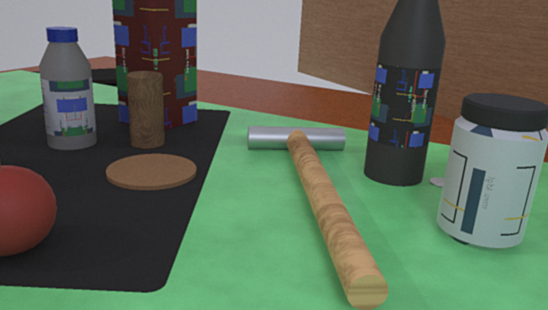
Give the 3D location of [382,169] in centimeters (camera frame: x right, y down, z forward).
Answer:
(10.6, 1.4, 46.9)

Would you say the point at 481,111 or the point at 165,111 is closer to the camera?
the point at 481,111

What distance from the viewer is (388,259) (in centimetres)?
34.0

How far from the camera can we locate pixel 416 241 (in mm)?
368

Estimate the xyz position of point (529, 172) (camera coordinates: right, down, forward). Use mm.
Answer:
(179, 12, 335)

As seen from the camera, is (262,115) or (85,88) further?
(262,115)

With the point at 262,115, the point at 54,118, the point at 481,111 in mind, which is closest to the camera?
the point at 481,111

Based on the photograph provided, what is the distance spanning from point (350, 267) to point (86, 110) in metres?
0.355

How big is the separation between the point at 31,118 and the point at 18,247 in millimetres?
361

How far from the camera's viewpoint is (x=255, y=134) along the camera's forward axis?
536 millimetres

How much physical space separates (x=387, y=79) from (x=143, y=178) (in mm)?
244

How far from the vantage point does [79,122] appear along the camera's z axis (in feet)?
1.684

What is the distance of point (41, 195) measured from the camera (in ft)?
1.027

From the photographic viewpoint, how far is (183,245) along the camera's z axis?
1.129 ft

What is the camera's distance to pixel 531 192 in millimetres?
345

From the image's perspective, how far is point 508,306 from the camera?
29.6 cm

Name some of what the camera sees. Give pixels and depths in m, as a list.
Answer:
- jar [492, 170]: 0.335 m
- coaster [151, 171]: 0.461 m
- hammer [328, 207]: 0.360 m
- cylinder [146, 109]: 0.516 m

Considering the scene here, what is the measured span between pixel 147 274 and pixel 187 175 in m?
0.158
